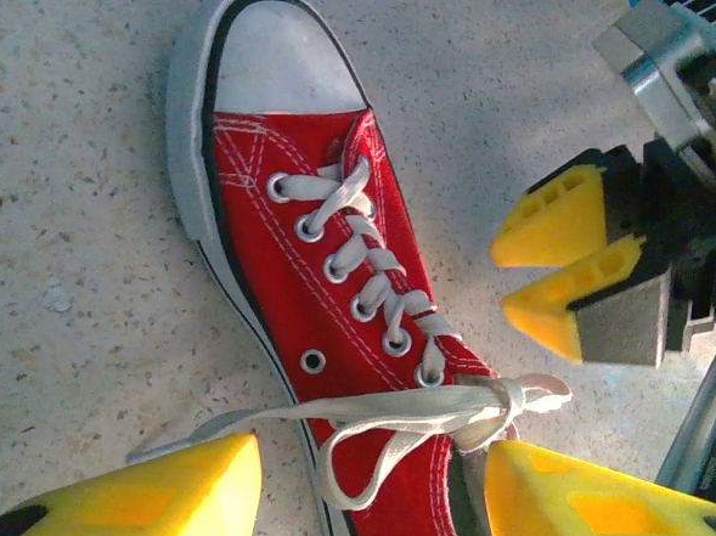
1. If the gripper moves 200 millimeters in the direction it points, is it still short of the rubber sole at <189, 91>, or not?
no
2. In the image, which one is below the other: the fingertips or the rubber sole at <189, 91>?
the fingertips
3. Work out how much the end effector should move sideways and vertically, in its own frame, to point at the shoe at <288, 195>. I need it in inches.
left 1.1, up 1.2
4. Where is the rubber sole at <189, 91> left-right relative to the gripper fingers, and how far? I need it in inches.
left 2.3
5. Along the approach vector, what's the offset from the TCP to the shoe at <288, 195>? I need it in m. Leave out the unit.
0.084
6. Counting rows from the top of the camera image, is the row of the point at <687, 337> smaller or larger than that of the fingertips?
smaller
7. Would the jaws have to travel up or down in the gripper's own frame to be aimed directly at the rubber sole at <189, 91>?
up
